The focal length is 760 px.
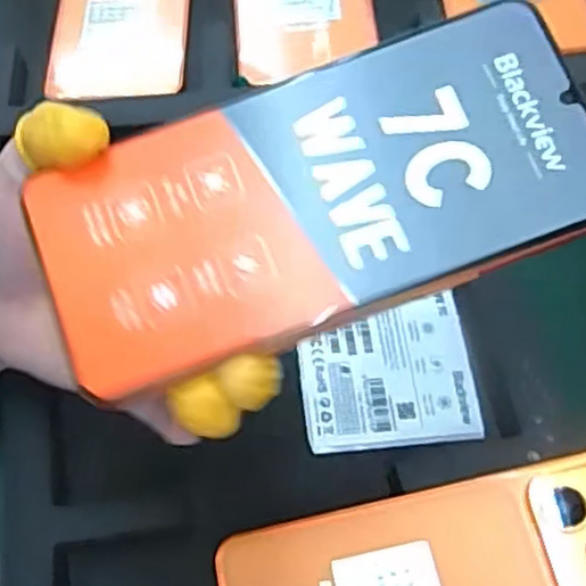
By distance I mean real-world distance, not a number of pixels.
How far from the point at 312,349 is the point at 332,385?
0.72 inches

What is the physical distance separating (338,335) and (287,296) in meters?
0.129

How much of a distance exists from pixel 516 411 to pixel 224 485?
118 millimetres

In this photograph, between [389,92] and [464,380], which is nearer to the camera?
[389,92]

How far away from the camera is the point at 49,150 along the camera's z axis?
0.225 metres

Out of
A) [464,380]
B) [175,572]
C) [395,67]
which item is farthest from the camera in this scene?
[464,380]

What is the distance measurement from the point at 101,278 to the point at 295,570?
5.26 inches

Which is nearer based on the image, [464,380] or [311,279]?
[311,279]

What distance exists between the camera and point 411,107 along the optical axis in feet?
0.756

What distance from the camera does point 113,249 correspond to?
218 millimetres

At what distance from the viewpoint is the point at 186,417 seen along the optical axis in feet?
0.697

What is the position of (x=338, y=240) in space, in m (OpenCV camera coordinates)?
(0.012, -0.014, 0.217)

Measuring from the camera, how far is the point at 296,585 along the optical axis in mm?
271

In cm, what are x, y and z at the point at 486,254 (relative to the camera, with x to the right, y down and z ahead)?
(5.3, -1.0, 21.6)

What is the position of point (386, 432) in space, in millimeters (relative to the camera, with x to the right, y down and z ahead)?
(38, 59, 316)

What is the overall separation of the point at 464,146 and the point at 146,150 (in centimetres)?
9.2

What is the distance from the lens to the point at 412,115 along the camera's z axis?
0.753 feet

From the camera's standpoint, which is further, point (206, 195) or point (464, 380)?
point (464, 380)

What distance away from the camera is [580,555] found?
0.258m

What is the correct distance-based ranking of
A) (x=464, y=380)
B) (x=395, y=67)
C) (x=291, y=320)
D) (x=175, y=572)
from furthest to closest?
(x=464, y=380)
(x=175, y=572)
(x=395, y=67)
(x=291, y=320)

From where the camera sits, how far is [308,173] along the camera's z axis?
22.5 centimetres

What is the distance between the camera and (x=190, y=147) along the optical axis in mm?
227
